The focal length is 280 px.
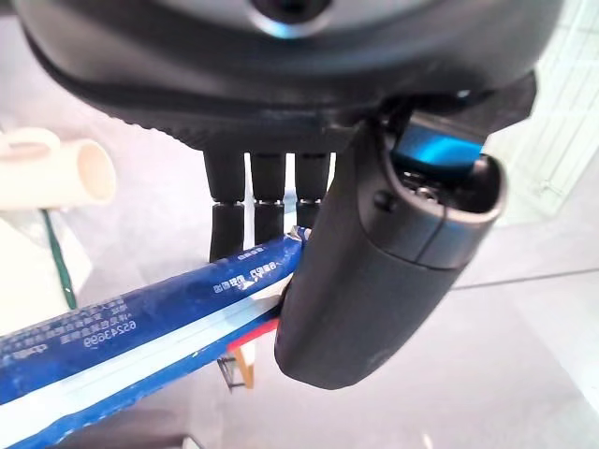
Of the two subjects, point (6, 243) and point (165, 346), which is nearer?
point (165, 346)

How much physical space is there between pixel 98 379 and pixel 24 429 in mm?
18

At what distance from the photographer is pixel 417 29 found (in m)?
0.040

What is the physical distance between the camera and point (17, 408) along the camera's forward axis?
2.64 inches

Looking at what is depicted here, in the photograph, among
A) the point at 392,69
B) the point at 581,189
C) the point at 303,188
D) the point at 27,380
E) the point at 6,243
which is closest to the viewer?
the point at 392,69

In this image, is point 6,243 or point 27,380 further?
point 6,243

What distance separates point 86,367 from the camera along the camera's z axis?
0.075 meters

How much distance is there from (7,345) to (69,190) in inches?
14.25

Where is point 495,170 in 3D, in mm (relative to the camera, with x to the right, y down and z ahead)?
(36, -12, 52)

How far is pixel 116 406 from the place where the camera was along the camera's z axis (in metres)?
0.076

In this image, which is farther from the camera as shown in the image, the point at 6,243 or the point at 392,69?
the point at 6,243

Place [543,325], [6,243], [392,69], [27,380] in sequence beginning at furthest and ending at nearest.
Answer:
[543,325]
[6,243]
[27,380]
[392,69]

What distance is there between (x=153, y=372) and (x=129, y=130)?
0.392 metres

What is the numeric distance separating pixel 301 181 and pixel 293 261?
0.141ft

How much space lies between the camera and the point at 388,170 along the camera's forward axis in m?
0.050

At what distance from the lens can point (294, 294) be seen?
0.079 m

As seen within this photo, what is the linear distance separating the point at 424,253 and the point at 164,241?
1.666ft

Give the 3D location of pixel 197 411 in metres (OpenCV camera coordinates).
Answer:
(-0.297, 0.510, 0.813)

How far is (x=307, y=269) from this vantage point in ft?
0.231

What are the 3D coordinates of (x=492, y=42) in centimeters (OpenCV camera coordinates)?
(2.9, -2.9, 4.2)

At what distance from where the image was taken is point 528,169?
493mm

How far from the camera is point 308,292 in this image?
7.1 centimetres

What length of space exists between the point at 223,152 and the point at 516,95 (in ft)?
0.326
